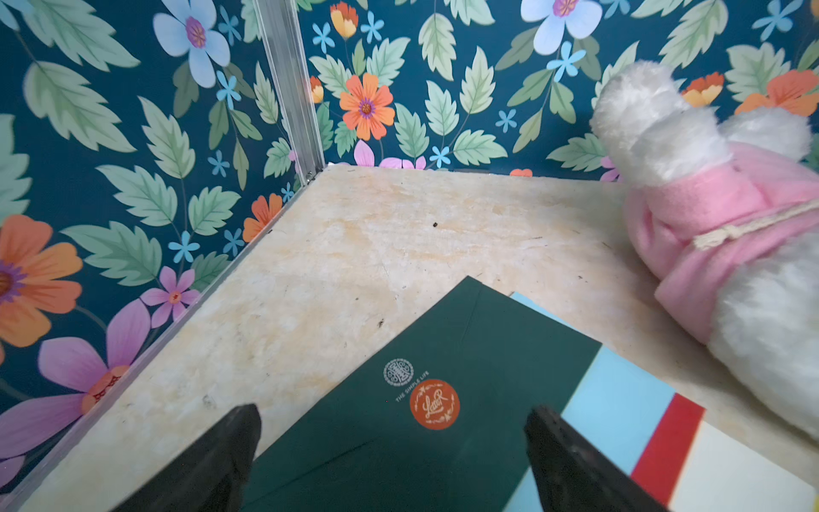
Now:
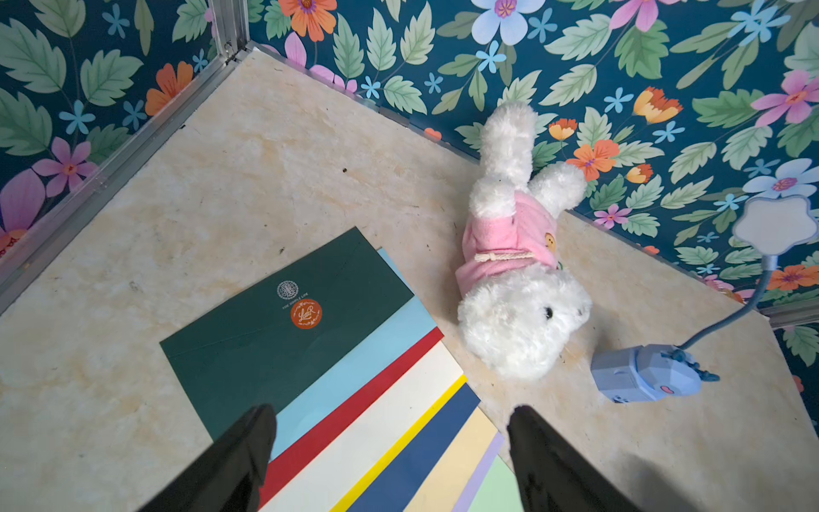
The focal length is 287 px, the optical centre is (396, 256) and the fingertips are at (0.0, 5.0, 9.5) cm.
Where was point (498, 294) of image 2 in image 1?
[805, 280]
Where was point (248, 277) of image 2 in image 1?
[342, 366]
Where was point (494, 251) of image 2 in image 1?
[729, 224]
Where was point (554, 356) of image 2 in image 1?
out of view
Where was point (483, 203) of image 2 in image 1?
[666, 158]
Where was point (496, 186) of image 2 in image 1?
[682, 120]
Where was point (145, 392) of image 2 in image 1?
out of view
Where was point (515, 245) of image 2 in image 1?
[764, 204]
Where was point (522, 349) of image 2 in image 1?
out of view
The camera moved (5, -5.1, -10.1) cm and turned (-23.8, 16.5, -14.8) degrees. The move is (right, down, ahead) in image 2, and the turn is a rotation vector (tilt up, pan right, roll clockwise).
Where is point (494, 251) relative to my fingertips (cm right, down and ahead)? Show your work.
Match in image 1: (729, 224)
Lens distortion: small
Without the rotation = (729, 224) rotated by (23.8, -16.5, 14.8) degrees = (606, 182)
Shift in x = 606 - 494 = 112 px
Pixels from centre = 606 - 396 = 210 px
Depth = (focal length · move right - pixels from centre · move ahead) / shift = (287 · 5 - 210 · (-10.1)) / 112 = (1435 - (-2121)) / 112 = 3556 / 112 = 31.8 cm
Right of the camera = (x - centre x) · depth / focal length = (494 - 396) · 31.8 / 287 = 10.9 cm
Down from the camera = (y - centre y) · depth / focal length = (251 - 256) · 31.8 / 287 = -0.6 cm
Offset = (right, down, depth) - fingertips = (10.9, -0.6, 31.8) - (0.0, 5.0, 9.5) = (10.9, -5.6, 22.3) cm
Is that point where the fingertips would close? no
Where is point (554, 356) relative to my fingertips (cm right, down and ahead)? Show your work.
Match in image 1: out of view, so can't triangulate
Depth by eye ≈ 27.3 cm
Right of the camera ≈ 15.1 cm
Down from the camera ≈ 9.0 cm
Offset = (right, down, depth) - fingertips = (15.1, 9.0, 27.3) - (0.0, 5.0, 9.5) = (15.1, 4.0, 17.8) cm
Is that point where the fingertips would close? no
